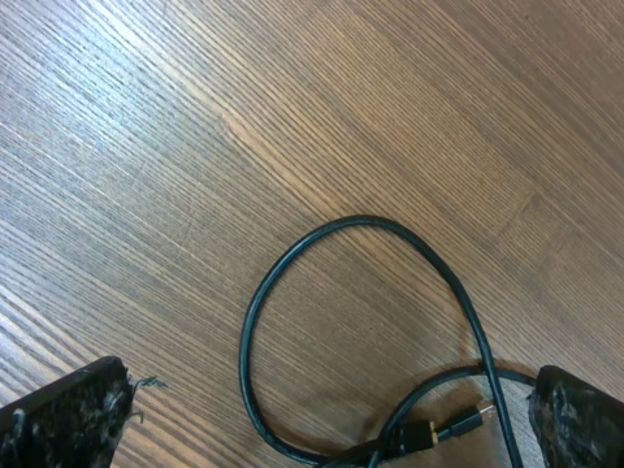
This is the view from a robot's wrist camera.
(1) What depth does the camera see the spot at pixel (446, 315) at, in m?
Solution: 0.242
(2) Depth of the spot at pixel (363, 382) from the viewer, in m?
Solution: 0.235
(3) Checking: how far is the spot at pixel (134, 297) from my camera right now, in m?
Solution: 0.213
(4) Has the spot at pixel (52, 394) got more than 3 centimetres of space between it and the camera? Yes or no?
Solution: yes
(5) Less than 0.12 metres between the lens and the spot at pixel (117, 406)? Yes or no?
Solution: yes
